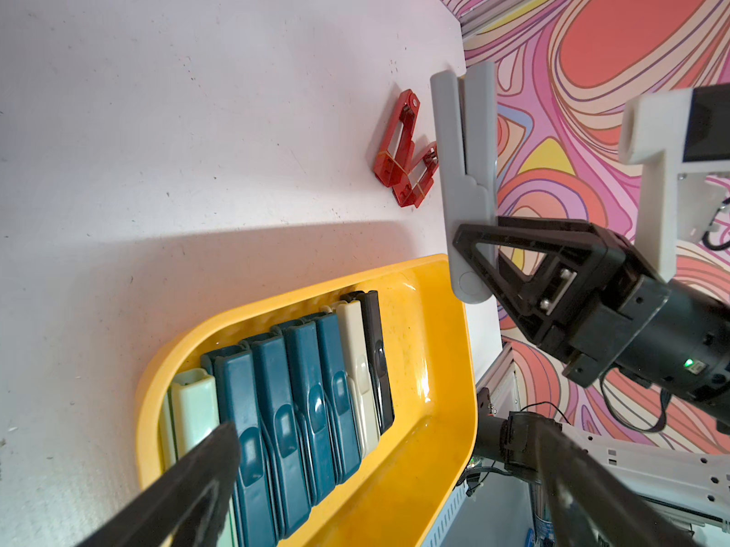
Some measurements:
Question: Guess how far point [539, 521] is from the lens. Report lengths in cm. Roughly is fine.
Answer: I'd estimate 75 cm.

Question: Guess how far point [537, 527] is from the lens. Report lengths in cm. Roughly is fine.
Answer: I'd estimate 75 cm.

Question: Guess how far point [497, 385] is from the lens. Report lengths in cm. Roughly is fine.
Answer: I'd estimate 65 cm.

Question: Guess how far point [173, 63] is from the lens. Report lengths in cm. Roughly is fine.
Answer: I'd estimate 22 cm.

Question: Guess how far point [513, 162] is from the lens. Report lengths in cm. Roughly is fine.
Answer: I'd estimate 68 cm.

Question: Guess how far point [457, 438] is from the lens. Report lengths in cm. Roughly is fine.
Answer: I'd estimate 39 cm.

